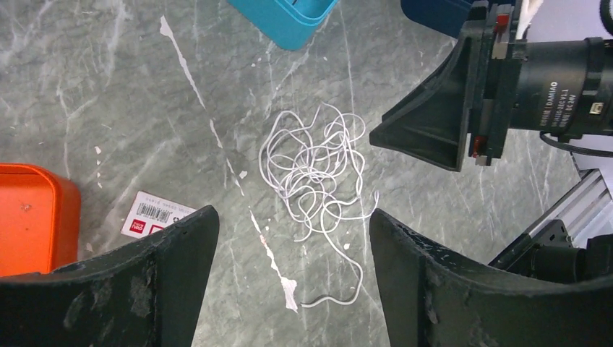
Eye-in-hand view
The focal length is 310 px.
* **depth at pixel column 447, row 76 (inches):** 8.0
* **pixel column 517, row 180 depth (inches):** 19.8
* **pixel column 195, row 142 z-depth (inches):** 12.0
